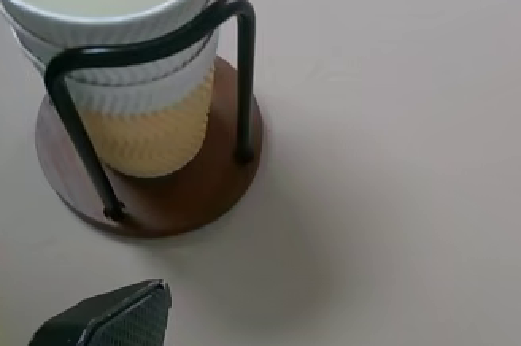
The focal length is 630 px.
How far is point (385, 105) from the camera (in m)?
0.334
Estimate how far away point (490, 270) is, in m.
0.308
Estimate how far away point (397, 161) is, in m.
0.323
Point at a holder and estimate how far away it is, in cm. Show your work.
Location: (169, 205)
Edges: (43, 168), (253, 98)
Size in pixels = √((253 - 43)² + (168 - 98)²) = 221 px
Real size ≈ 10.5 cm
Distance = focal length · real size / size in pixels = 630 · 10.5 / 221 = 29.9 cm
